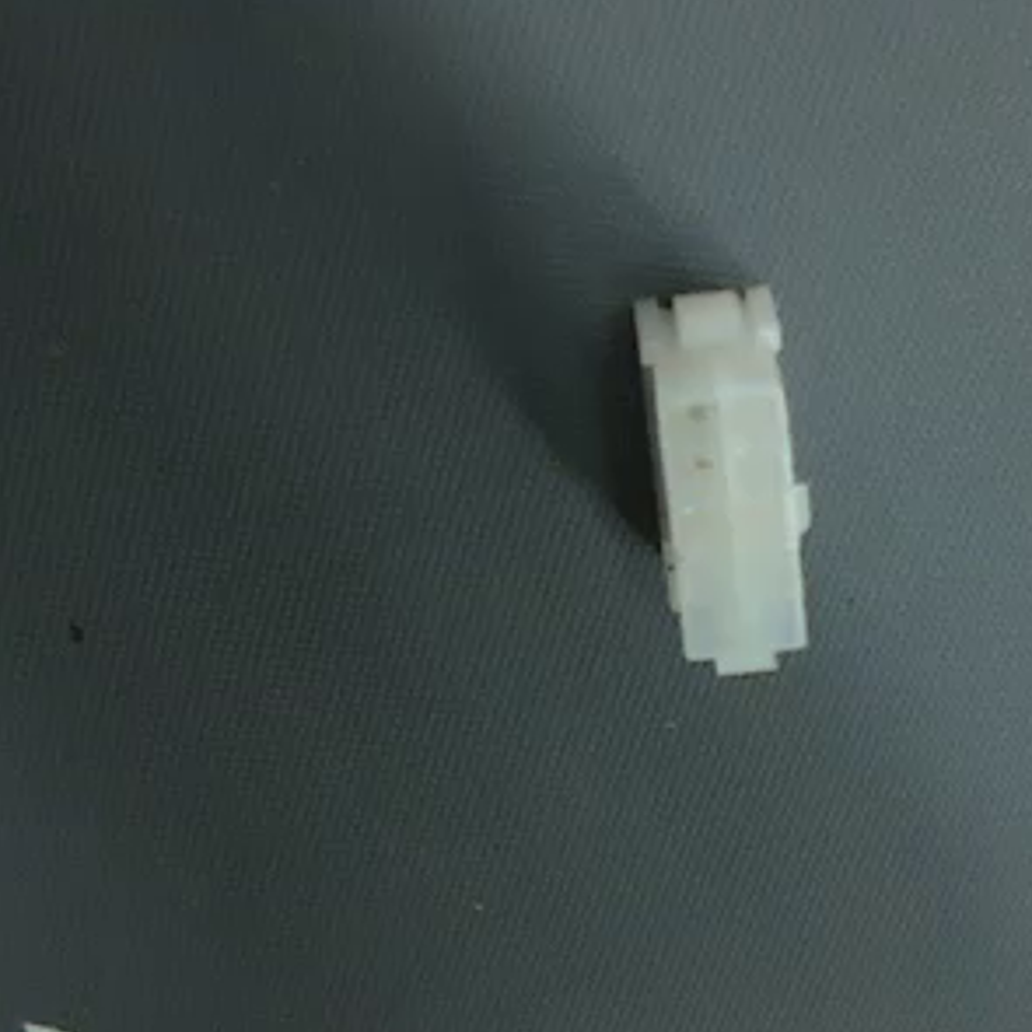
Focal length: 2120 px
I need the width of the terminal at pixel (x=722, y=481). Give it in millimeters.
12
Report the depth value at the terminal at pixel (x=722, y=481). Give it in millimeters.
166
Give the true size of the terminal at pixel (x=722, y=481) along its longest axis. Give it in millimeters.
30
